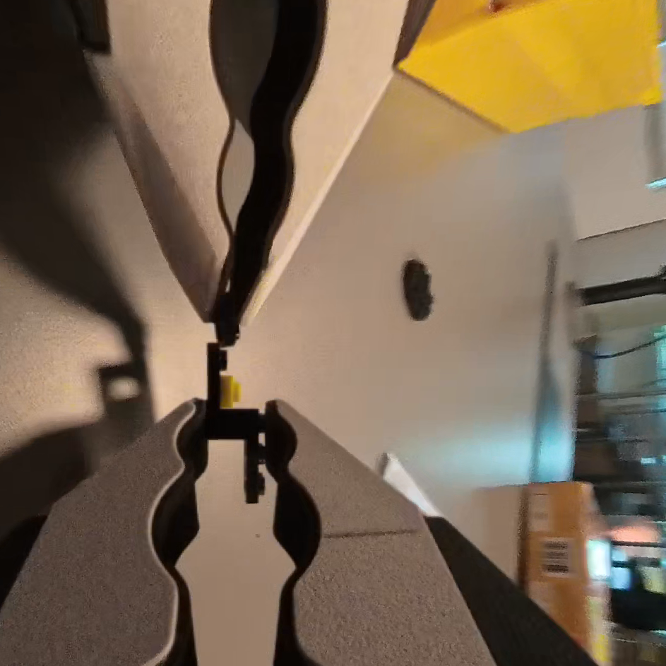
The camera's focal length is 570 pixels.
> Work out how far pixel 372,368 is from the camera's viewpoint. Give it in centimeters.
Looks like 27.4cm.
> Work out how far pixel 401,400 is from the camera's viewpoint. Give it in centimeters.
Looks like 29.9cm.
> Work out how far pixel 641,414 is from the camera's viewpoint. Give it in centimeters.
Looks like 423.4cm.
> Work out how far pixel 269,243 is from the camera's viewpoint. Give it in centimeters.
Looks like 13.7cm.
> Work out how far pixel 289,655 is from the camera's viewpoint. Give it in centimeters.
Looks like 6.7cm.
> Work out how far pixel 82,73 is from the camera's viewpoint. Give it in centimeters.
Looks like 15.0cm.
